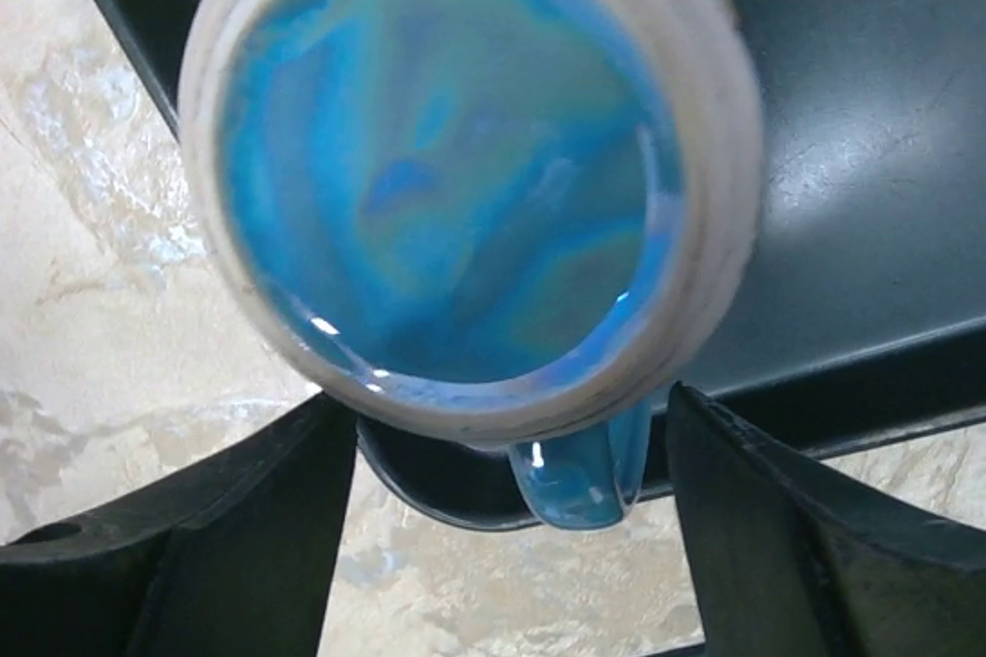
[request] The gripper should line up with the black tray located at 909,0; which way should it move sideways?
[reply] right
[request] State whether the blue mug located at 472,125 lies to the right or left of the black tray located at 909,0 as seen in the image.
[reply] left
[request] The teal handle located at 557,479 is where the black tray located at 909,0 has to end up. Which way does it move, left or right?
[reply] left
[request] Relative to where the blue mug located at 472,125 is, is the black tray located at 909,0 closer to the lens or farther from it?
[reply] farther
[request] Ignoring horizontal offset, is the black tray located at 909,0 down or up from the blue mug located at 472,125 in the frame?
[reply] up
